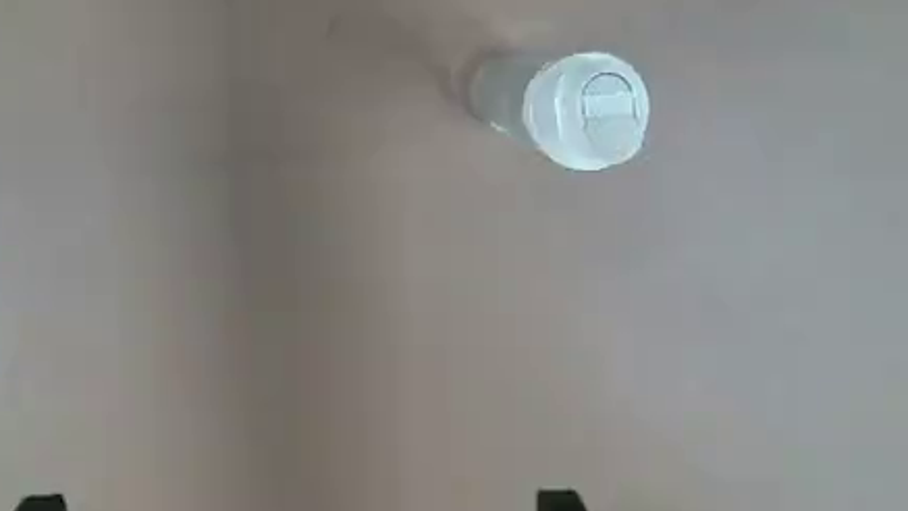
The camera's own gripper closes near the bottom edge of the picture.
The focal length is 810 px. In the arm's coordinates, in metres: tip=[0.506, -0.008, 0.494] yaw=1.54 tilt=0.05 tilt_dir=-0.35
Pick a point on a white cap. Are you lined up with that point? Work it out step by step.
White cap: at (584, 106)
Going straight down, the gripper lands at: (354, 183)
Gap right in the image ≈ 0.115 m
Gap up in the image ≈ 0.066 m
Image right, in the arm's axes = (cos(yaw), sin(yaw)) = (cos(1.54), sin(1.54)) = (0.031, 1.000)
Image up, in the arm's axes = (-sin(yaw), cos(yaw)) = (-1.000, 0.031)
Move = gap right · image right + gap up · image up = 0.115 · (0.031, 1.000) + 0.066 · (-1.000, 0.031) = (-0.062, 0.117) m
Goal = tip + move = (0.506, -0.008) + (-0.062, 0.117) = (0.444, 0.109) m
Length of the move = √((-0.062)² + 0.117²) = 0.132 m
Lined up (within 0.02 m)? 0.132 ≥ 0.02, so no
